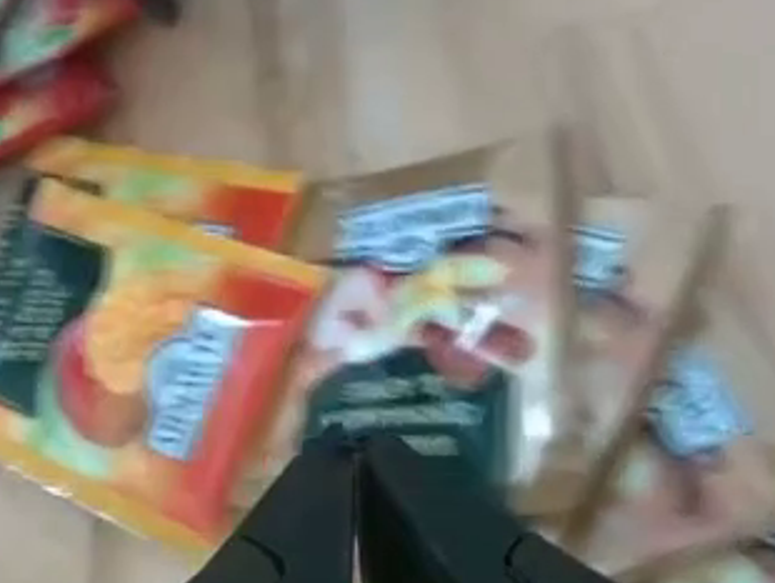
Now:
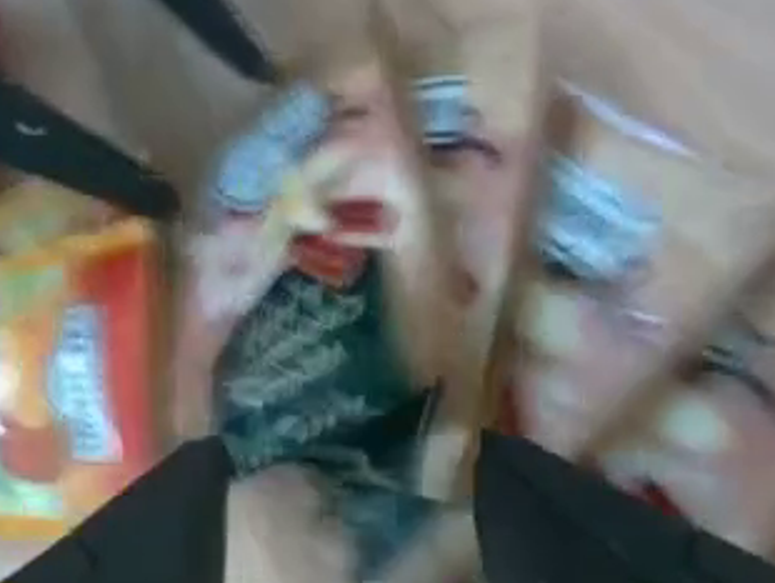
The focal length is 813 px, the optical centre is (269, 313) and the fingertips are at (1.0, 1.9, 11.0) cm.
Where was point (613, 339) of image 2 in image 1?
[684, 502]
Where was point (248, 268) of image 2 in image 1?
[369, 324]
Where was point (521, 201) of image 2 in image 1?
[644, 367]
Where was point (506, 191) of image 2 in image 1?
[635, 355]
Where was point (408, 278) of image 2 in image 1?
[532, 408]
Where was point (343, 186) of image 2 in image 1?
[491, 302]
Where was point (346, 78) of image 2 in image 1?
[513, 198]
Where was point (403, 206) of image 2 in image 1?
[543, 344]
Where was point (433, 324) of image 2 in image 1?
[546, 452]
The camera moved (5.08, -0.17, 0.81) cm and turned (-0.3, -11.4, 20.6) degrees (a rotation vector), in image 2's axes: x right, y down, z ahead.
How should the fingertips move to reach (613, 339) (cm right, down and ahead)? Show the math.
In image 1: (684, 502)
Lens distortion: small
Without the rotation = (684, 502) rotated by (0.3, 11.4, -20.6) degrees = (959, 312)
Parallax in x = 959 - 613 = 346 px
Pixels from centre = 959 - 269 = 690 px
Depth = (focal length * move right - pixels from centre * move ahead) / parallax = (813 * 5.08 - 690 * 0.81) / 346 = (4130.04 - 558.9) / 346 = 3571.14 / 346 = 10.3 cm
Right of the camera = (x - centre x) * depth / focal length = (613 - 269) * 10.3 / 813 = 4.4 cm
Down from the camera = (y - centre y) * depth / focal length = (339 - 313) * 10.3 / 813 = 0.3 cm
From the fingertips = (right, down, depth) - fingertips = (4.4, 0.3, 10.3) - (1.0, 1.9, 11.0) = (3.4, -1.6, -0.7) cm
Would the fingertips close on that exact spot? maybe
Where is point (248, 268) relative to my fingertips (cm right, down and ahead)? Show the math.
In image 1: (369, 324)
Lens distortion: small
Without the rotation = (369, 324) rotated by (0.3, 11.4, -20.6) degrees = (533, 253)
Parallax in x = 533 - 248 = 285 px
Pixels from centre = 533 - 269 = 264 px
Depth = (focal length * move right - pixels from centre * move ahead) / parallax = (813 * 5.08 - 264 * 0.81) / 285 = (4130.04 - 213.84) / 285 = 3916.2 / 285 = 13.7 cm
Right of the camera = (x - centre x) * depth / focal length = (248 - 269) * 13.7 / 813 = -0.4 cm
Down from the camera = (y - centre y) * depth / focal length = (268 - 313) * 13.7 / 813 = -0.8 cm
From the fingertips = (right, down, depth) - fingertips = (-0.4, -0.8, 13.7) - (1.0, 1.9, 11.0) = (-1.4, -2.7, 2.7) cm
Would the fingertips close on that exact spot? no
